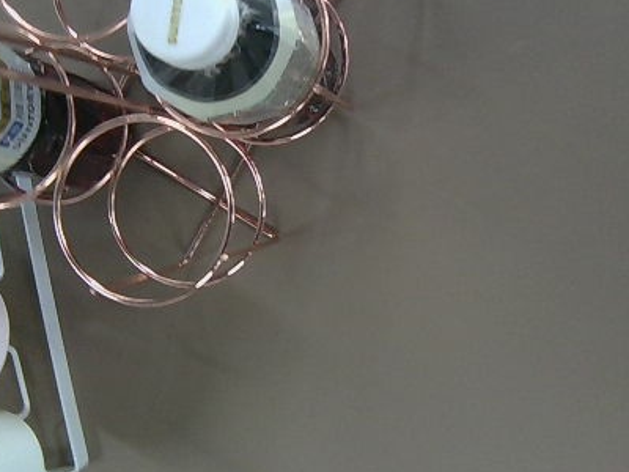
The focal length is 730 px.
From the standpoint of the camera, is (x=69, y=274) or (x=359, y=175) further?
(x=69, y=274)

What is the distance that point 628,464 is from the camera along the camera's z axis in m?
0.40

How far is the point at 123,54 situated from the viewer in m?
0.42

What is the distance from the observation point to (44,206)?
436 millimetres

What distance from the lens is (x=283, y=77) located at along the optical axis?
0.28 m

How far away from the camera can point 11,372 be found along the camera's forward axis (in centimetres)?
44.6

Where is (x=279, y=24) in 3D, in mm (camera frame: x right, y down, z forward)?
(-14, -81, 278)

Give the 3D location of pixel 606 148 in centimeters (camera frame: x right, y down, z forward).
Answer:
(15.6, -4.7, 38.6)

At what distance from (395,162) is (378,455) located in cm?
16.4

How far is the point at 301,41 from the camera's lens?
0.939 feet

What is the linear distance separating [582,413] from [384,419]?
0.352 ft

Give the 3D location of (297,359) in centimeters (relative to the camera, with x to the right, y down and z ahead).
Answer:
(-0.9, 7.0, 41.9)

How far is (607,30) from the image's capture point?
0.38 meters

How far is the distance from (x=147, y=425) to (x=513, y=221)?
0.24 meters

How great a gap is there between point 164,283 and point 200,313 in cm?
2.8

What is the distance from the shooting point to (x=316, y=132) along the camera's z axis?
1.342 ft

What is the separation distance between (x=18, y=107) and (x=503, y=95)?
246mm

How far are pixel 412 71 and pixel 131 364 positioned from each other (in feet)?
0.77

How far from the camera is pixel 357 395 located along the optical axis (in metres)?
0.41

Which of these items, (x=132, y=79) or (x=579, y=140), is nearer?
(x=579, y=140)
